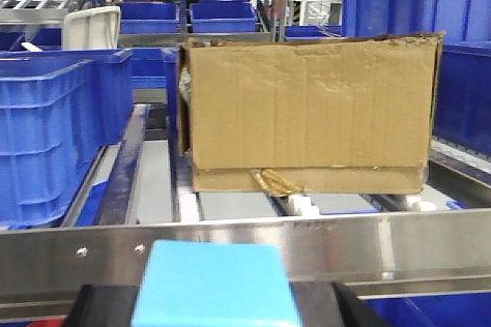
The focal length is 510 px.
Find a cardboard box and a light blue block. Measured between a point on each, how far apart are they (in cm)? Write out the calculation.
Cardboard box: pixel (309, 110), depth ≈ 64.1 cm
Light blue block: pixel (212, 293), depth ≈ 9.4 cm
Offset across the image ≈ 16.4 cm
Depth offset = 64.1 − 9.4 = 54.7 cm
Straight-line distance = √(offset across the image² + depth offset²) = √(16.4² + 54.7²) = 57.1 cm
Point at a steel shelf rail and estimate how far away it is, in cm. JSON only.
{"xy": [417, 250], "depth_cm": 56.2}
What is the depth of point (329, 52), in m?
0.618
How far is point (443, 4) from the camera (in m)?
0.917
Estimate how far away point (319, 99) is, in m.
0.636
